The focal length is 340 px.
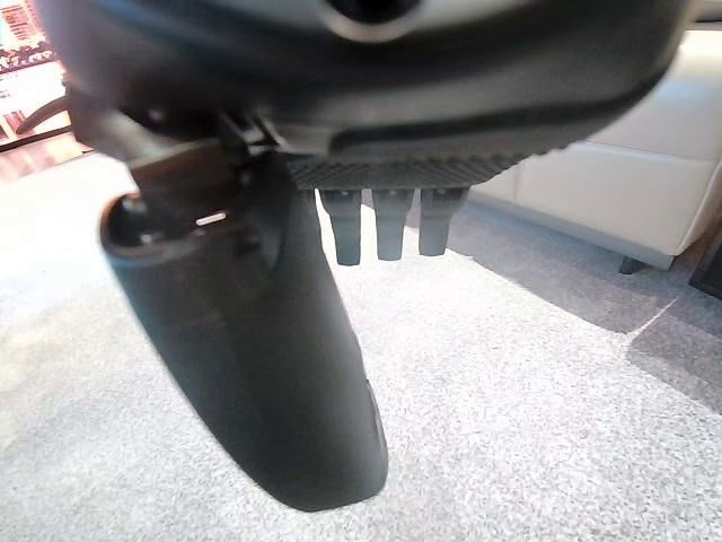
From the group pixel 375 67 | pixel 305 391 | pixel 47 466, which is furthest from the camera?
pixel 47 466

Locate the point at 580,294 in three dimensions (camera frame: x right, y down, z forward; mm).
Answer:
(388, 21, 609)

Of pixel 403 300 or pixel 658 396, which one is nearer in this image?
pixel 658 396

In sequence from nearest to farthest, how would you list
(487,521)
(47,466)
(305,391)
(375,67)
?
(375,67)
(305,391)
(487,521)
(47,466)

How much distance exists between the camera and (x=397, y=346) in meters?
0.589

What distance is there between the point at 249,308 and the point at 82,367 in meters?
0.851

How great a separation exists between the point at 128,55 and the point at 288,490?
0.094 metres

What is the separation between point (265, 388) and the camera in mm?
73

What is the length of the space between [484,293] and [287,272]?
0.640 m

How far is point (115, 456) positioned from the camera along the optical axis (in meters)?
0.516

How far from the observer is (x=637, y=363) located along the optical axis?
0.482 metres

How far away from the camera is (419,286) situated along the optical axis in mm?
706

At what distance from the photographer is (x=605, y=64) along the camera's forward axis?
45 mm

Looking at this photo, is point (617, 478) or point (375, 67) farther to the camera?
point (617, 478)

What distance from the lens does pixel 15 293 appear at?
104.3 cm

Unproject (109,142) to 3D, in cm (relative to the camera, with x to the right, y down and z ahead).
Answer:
(-4.1, -2.3, 5.6)

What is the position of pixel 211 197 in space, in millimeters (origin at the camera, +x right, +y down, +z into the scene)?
(-26, -15, 60)

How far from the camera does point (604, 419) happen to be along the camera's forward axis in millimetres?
429

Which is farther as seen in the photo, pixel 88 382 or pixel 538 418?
pixel 88 382

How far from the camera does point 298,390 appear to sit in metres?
0.075

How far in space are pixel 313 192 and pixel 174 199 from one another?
2.7 centimetres

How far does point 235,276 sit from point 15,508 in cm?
71.2

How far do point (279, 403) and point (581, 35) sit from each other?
80 mm
